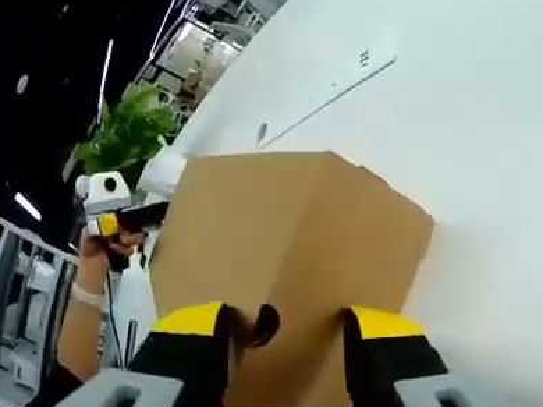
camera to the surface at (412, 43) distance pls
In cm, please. About 21.9 centimetres.
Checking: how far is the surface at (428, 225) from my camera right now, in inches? About 5.7 inches.
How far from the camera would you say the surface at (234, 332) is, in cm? About 11.3 centimetres.
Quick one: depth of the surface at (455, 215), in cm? About 14.6 centimetres.
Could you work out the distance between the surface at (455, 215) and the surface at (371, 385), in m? About 0.120 metres.
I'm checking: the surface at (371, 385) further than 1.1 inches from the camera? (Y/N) Y.
